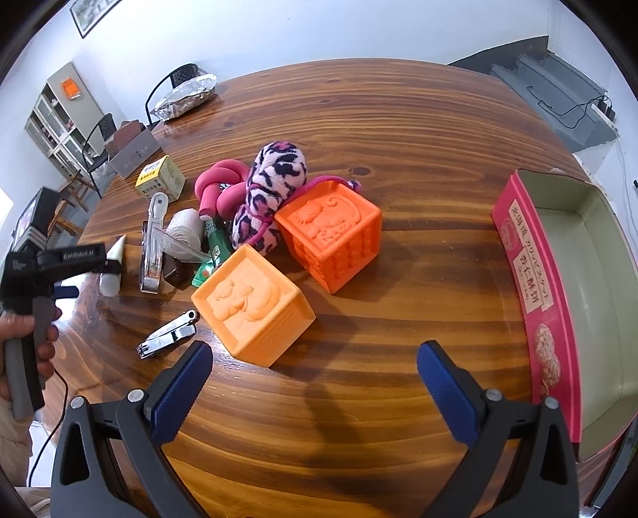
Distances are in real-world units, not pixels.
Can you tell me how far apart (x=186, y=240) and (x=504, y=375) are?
28.4 cm

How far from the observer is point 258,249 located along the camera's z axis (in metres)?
0.174

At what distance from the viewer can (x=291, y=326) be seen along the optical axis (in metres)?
0.151

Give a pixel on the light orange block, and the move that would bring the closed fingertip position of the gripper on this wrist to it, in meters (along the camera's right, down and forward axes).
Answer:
(251, 305), offset (-0.036, -0.018, 0.004)

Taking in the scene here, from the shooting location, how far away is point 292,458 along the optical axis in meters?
0.134

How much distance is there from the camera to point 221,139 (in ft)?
1.090

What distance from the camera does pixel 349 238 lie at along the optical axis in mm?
145

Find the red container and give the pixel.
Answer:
(530, 279)

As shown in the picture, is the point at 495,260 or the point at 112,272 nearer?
the point at 495,260

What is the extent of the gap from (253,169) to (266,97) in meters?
0.350

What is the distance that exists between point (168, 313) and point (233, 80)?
671 millimetres

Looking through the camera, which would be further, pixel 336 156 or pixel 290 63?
pixel 290 63

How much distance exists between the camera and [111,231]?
0.294 m

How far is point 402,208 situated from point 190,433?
0.888 feet

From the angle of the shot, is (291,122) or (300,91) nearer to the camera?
(291,122)

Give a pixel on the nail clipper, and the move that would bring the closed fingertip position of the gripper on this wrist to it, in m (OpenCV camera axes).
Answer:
[168,335], offset (-0.129, 0.019, 0.053)

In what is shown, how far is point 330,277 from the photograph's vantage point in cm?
16.3

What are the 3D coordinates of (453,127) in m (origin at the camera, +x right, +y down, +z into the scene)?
(0.198, -0.205, 0.261)

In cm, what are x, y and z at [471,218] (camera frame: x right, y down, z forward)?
(14.9, -5.0, 19.3)

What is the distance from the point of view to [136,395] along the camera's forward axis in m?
0.063
